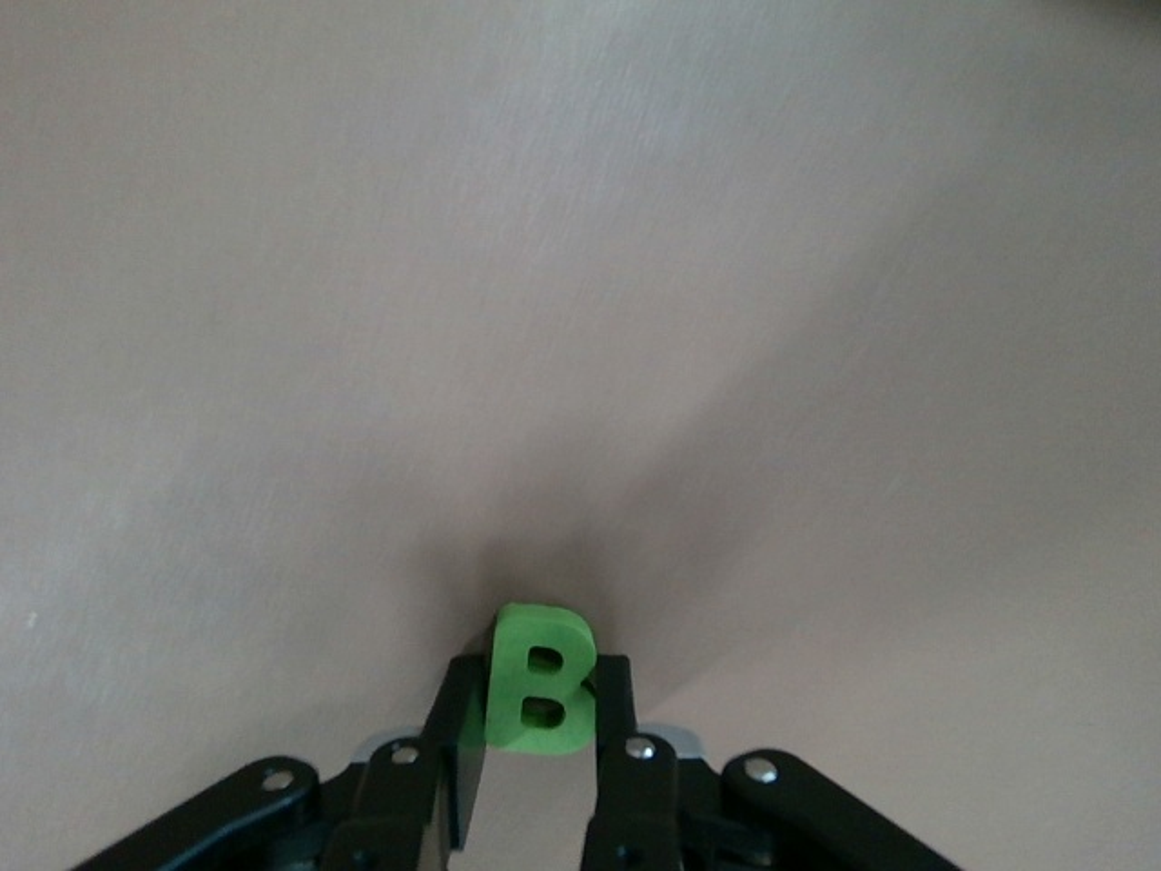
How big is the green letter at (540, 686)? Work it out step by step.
Physical size ≈ 3.2 cm
Opposite edges: (539, 754), (543, 607)
Size in pixels = √((543 − 539)² + (754 − 607)²) = 147 px
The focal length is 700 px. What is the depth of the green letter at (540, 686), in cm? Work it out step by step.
Distance from the camera = focal length × physical size ÷ size in pixels = 700 × 3.2 ÷ 147 = 15.2 cm
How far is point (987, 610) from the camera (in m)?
0.170
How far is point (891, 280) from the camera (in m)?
0.155
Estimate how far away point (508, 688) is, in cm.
14.9
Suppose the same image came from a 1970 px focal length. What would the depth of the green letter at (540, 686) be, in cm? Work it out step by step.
Distance from the camera = focal length × physical size ÷ size in pixels = 1970 × 3.2 ÷ 147 = 42.9 cm
